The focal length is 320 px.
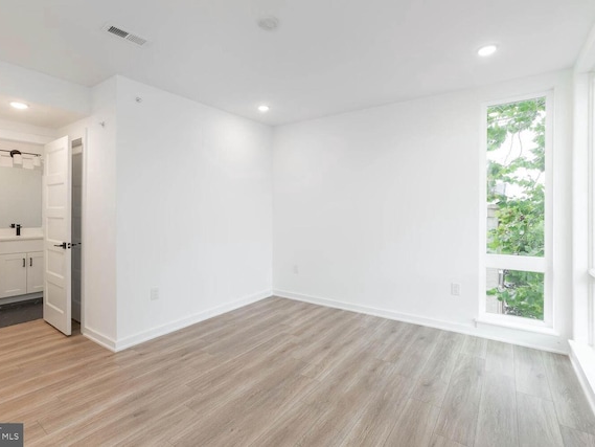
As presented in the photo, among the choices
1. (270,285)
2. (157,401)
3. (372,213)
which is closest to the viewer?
(157,401)

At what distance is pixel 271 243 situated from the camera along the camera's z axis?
502 centimetres

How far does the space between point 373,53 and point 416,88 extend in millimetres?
993

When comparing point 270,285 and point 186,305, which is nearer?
point 186,305

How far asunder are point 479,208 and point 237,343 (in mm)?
2882

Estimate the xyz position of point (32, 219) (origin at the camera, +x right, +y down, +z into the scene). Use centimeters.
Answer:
(-419, -6, 483)

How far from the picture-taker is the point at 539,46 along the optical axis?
2.61m

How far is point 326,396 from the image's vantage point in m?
2.28

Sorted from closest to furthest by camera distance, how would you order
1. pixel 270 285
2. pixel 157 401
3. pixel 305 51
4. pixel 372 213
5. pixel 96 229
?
pixel 157 401 < pixel 305 51 < pixel 96 229 < pixel 372 213 < pixel 270 285

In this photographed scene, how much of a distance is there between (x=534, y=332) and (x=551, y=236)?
94 centimetres

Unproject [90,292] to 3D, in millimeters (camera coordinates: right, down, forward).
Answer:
(-2202, 734, 3267)

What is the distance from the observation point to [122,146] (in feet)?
9.88

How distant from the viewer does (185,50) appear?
8.43 ft

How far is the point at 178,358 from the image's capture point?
2805 millimetres

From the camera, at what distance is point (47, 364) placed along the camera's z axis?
2.63 meters

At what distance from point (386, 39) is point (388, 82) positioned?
2.79 feet

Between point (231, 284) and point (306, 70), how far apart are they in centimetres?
279

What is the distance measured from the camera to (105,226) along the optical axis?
3073 mm

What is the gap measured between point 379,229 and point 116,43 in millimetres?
3296

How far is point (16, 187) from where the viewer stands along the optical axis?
15.3ft

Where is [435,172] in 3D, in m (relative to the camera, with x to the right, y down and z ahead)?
(1.57, -0.58, 3.66)

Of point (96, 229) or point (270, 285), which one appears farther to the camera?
point (270, 285)

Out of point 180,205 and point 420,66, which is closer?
point 420,66
